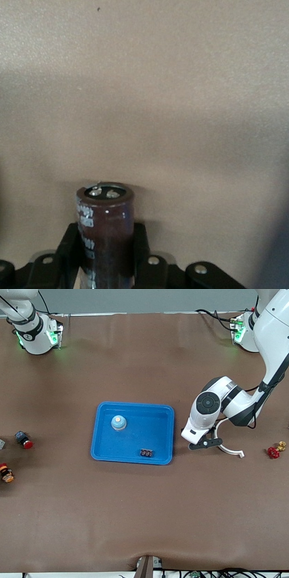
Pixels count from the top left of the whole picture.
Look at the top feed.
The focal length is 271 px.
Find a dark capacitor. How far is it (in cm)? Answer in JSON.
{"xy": [103, 217], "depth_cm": 12.7}
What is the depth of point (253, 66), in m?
0.131
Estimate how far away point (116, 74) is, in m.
0.138
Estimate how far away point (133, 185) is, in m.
0.150
